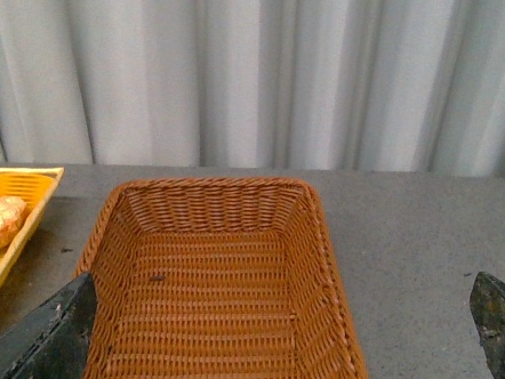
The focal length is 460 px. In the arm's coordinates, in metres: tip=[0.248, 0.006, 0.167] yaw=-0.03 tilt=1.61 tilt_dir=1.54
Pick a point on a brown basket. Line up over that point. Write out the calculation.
Brown basket: pixel (225, 347)
Going straight down, the gripper lands: below the picture
Gap right in the picture ≈ -0.024 m
Gap up in the picture ≈ 0.214 m
Picture right, in the arm's axes = (cos(yaw), sin(yaw)) = (cos(-0.03), sin(-0.03)) = (1.000, -0.030)
Picture up, in the arm's axes = (-sin(yaw), cos(yaw)) = (0.030, 1.000)
Move = gap right × picture right + gap up × picture up = -0.024 × (1.000, -0.030) + 0.214 × (0.030, 1.000) = (-0.018, 0.215) m
Goal = tip + move = (0.248, 0.006) + (-0.018, 0.215) = (0.230, 0.221) m
Length of the move = √((-0.018)² + 0.215²) = 0.216 m
Lined up to begin with (within 0.02 m)? 0.216 ≥ 0.02, so no
